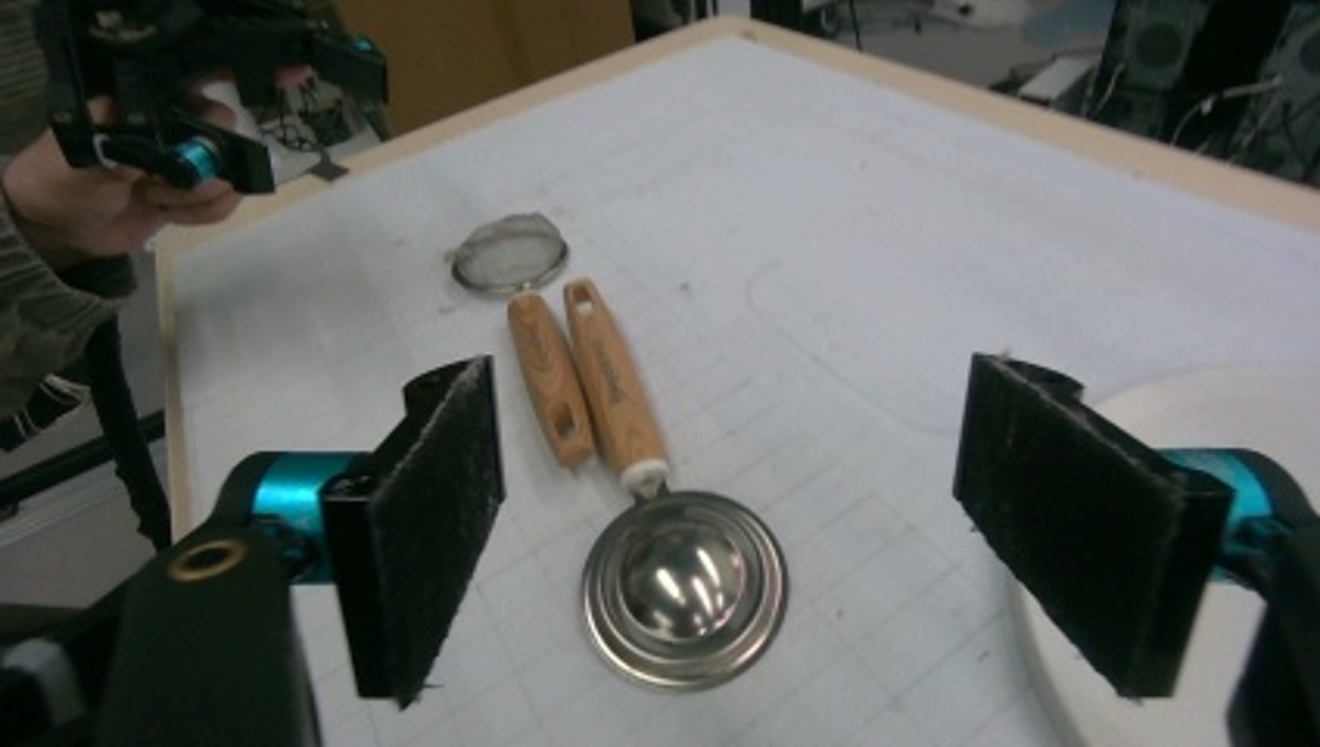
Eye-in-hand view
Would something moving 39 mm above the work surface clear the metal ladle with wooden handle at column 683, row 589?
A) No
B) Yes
B) Yes

